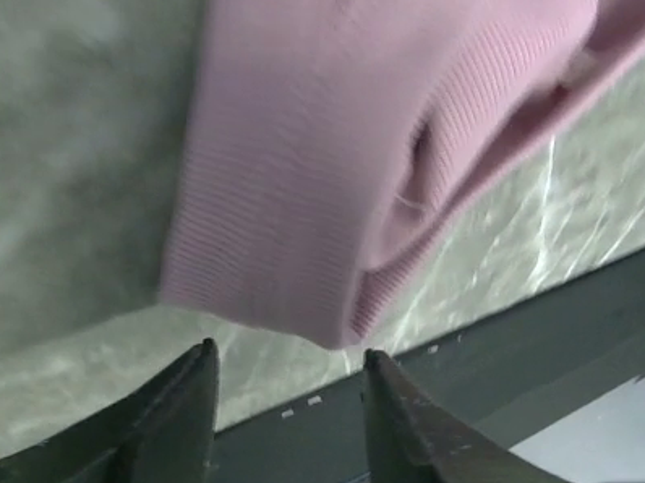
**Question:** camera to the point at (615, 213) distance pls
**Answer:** 262 millimetres

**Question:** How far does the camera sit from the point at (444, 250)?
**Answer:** 214 millimetres

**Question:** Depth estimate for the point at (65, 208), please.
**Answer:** 134 millimetres

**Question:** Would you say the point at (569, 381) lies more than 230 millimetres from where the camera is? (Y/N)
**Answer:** Y

